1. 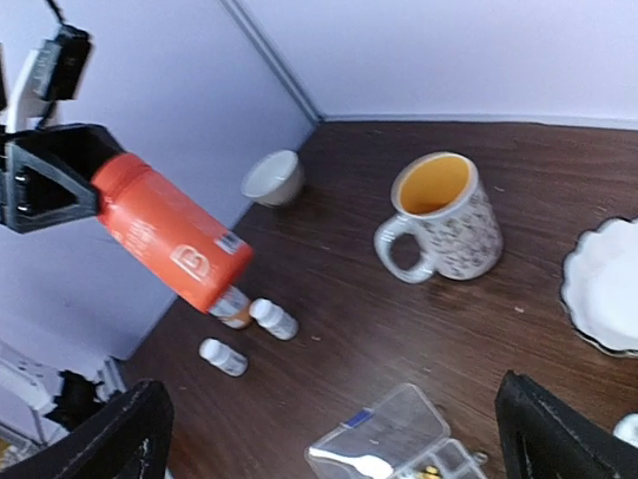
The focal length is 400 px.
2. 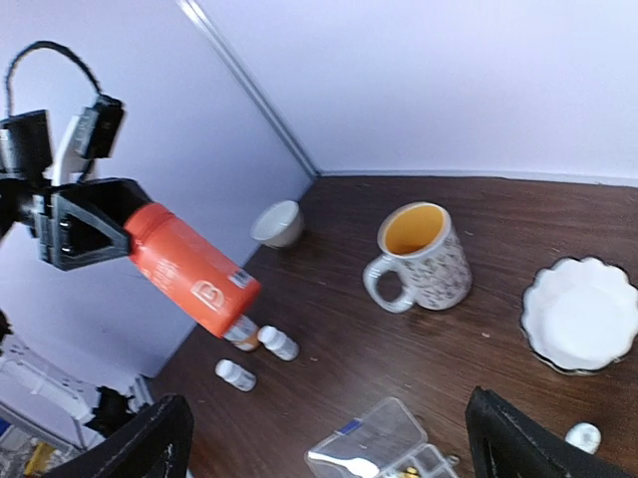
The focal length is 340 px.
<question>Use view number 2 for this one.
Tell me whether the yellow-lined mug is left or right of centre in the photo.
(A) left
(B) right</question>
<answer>B</answer>
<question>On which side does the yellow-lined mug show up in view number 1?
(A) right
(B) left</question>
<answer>A</answer>
